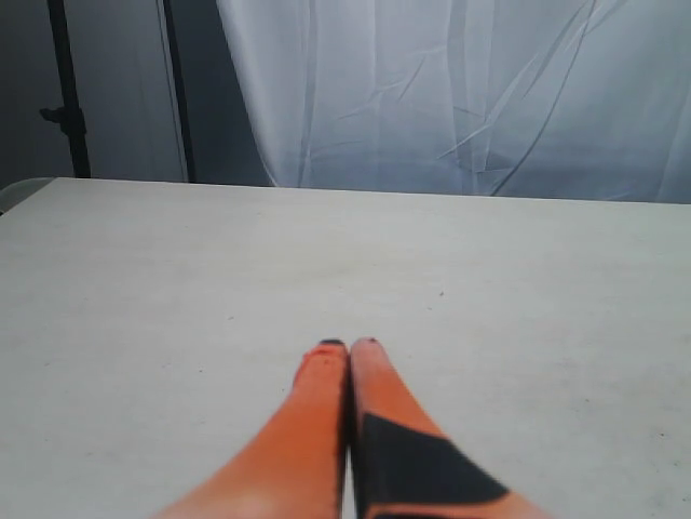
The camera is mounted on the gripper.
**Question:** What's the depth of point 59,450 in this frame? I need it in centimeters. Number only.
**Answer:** 32.0

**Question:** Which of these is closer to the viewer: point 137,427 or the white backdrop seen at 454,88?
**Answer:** point 137,427

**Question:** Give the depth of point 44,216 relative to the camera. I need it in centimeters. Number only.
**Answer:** 59.6

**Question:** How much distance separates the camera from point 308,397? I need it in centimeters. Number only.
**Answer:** 8.9

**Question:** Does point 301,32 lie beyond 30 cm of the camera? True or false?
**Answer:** true

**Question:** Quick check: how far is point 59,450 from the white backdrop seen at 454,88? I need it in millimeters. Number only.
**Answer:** 584

